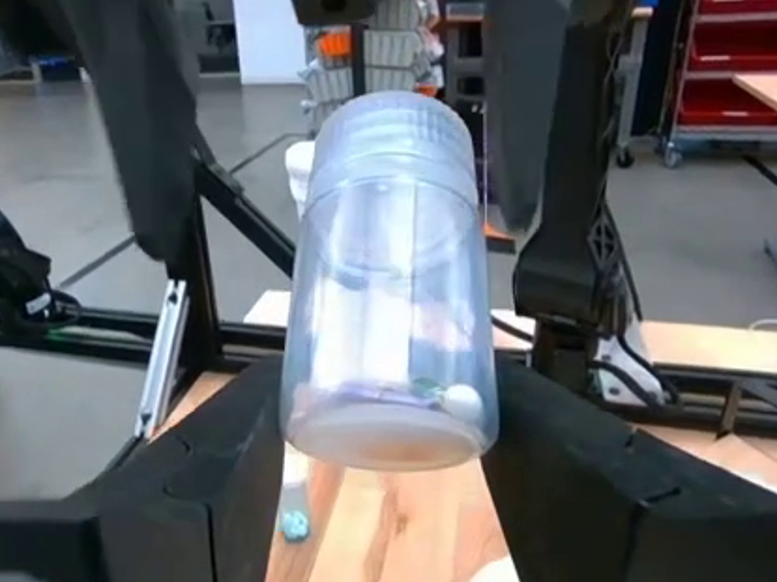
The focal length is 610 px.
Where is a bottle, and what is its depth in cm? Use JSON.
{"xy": [386, 371], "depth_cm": 8.1}
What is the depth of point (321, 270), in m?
0.10
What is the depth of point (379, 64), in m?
2.43
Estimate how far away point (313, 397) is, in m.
0.08
